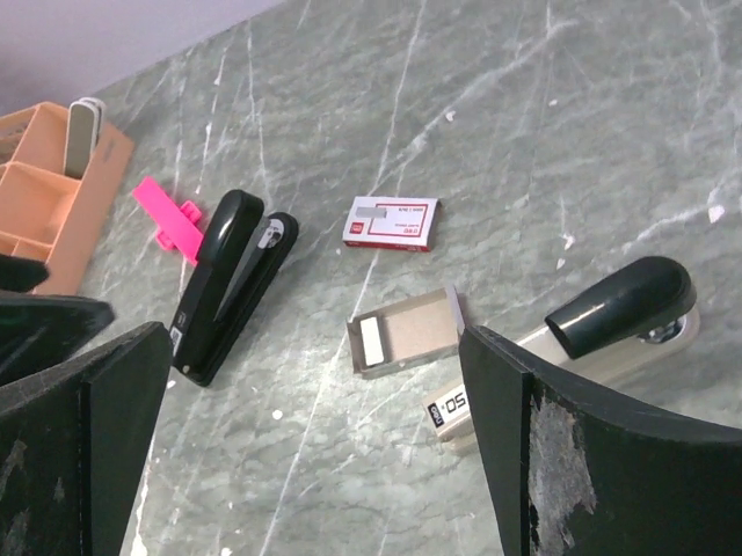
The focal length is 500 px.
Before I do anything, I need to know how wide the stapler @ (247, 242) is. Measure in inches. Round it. 2 inches
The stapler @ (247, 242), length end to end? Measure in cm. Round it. 14 centimetres
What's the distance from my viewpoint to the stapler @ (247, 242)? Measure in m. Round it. 0.40 metres
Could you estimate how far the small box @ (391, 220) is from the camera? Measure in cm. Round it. 37 centimetres
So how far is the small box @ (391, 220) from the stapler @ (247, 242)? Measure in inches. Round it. 4 inches
